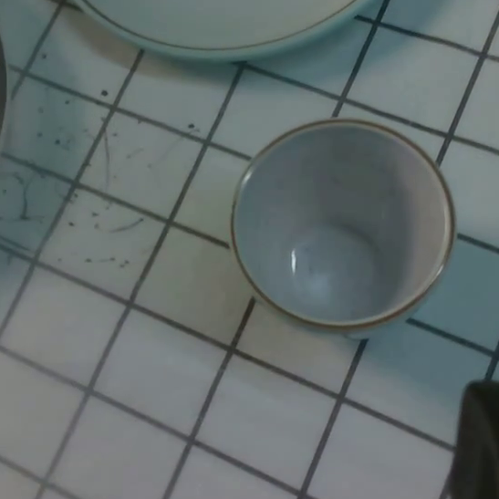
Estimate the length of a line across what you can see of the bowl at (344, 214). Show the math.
Real size ≈ 7.3 cm
Edge pixels: (237, 190), (447, 260)
Size in pixels = √((447 - 237)² + (260 - 190)²) = 221 px
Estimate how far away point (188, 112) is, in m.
0.375
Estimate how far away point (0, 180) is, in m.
0.379
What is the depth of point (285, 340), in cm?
33.7
